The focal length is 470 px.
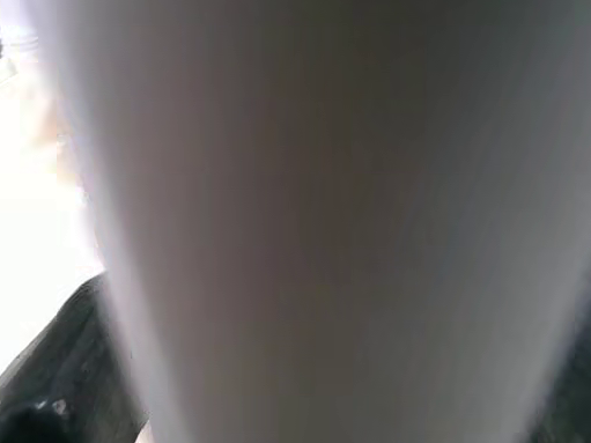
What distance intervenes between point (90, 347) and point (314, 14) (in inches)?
1.97

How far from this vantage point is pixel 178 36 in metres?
0.040

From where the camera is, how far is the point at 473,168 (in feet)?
0.145

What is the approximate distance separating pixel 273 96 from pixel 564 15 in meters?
0.024

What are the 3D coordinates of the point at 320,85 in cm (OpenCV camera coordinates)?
(0.2, -1.2, 4.1)

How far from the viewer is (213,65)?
1.62 inches

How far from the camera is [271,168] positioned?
0.045m

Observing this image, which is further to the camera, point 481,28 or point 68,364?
point 68,364

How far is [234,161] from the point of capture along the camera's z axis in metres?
0.045

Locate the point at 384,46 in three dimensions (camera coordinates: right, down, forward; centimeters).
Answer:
(0.7, -1.5, 4.0)

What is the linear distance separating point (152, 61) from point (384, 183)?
0.93 inches

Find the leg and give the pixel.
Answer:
(314, 207)

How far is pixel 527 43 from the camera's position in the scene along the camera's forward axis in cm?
3.9

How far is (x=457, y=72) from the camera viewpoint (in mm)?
40

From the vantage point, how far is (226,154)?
44mm
